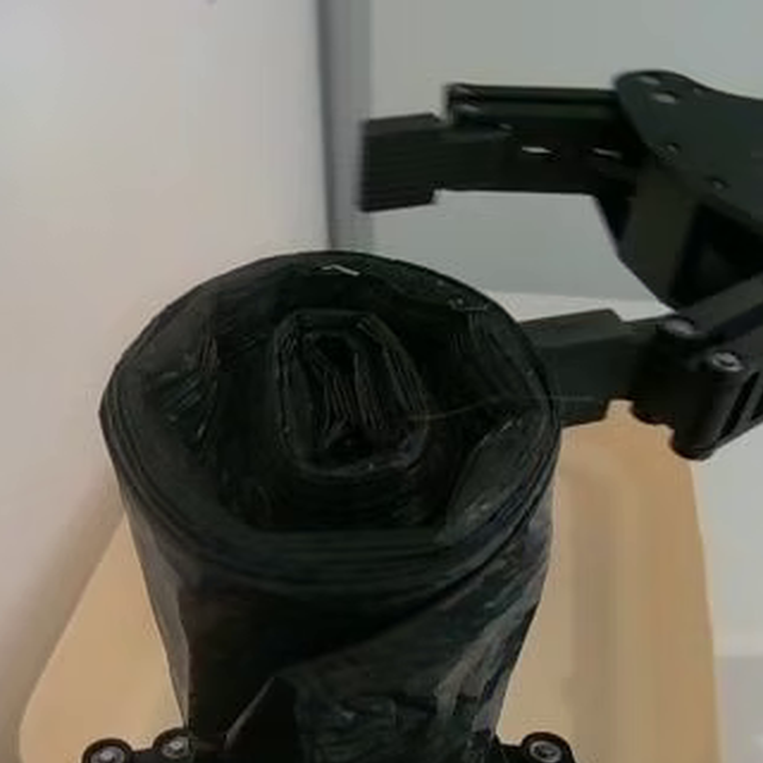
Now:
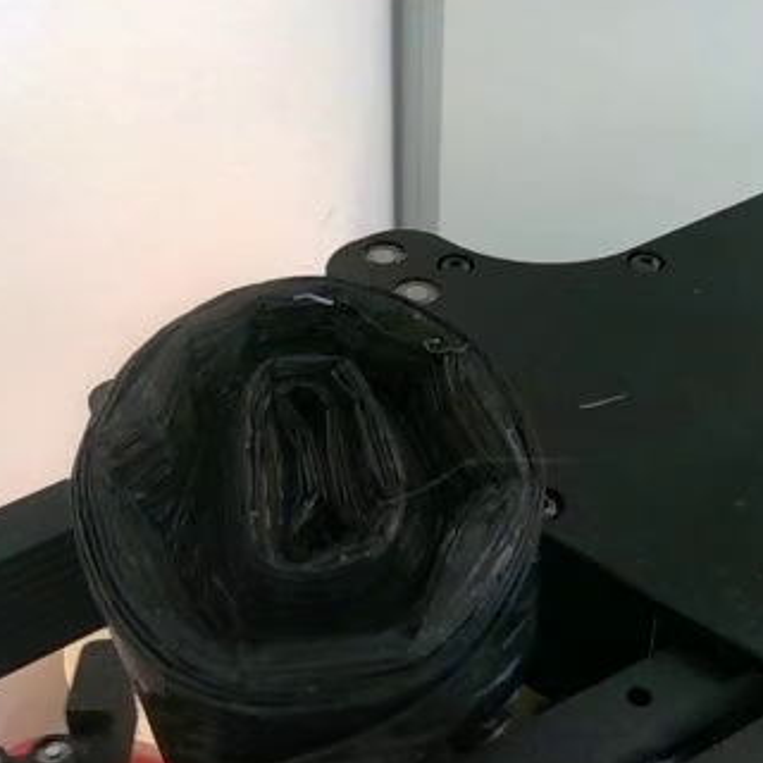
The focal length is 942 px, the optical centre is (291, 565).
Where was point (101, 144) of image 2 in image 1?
[31, 199]
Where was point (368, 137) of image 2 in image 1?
[298, 165]
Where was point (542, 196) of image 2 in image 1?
[472, 219]
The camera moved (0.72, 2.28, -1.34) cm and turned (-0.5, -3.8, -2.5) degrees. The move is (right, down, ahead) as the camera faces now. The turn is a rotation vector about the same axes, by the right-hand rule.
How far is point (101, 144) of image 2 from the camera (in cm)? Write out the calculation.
Same point in image 1: (31, 199)
Lens distortion: small
Without the rotation = (31, 199) rotated by (0.5, 3.8, 2.5) degrees = (112, 186)
Shift in y = 186 - 144 = 42 px
Pixels from centre = 186 - 565 = -379 px
Depth = (focal length * move down - pixels from centre * move ahead) / shift = (942 * 2.28 - (-379) * (-1.34)) / 42 = (2147.76 - 507.86) / 42 = 1639.9 / 42 = 39.0 cm
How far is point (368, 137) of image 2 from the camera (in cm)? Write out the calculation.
Same point in image 1: (298, 165)
Lens distortion: small
Without the rotation = (298, 165) rotated by (0.5, 3.8, 2.5) degrees = (379, 156)
Shift in y = 156 - 137 = 19 px
Pixels from centre = 156 - 565 = -409 px
Depth = (focal length * move down - pixels from centre * move ahead) / shift = (942 * 2.28 - (-409) * (-1.34)) / 19 = (2147.76 - 548.06) / 19 = 1599.7 / 19 = 84.2 cm
